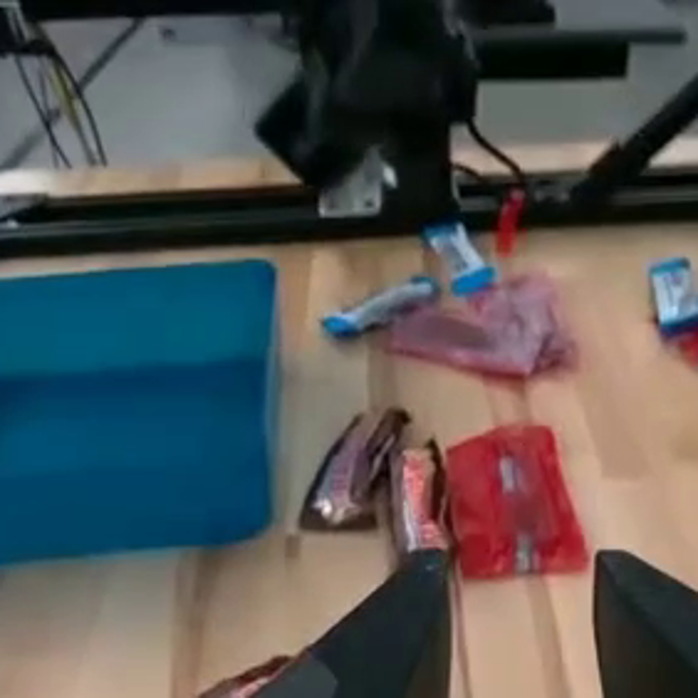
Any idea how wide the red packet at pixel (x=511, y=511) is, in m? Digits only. 0.064
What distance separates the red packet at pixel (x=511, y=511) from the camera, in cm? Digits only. 41.8
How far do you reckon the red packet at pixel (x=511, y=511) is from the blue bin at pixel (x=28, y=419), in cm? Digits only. 30.7
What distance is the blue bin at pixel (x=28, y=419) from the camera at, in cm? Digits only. 49.5
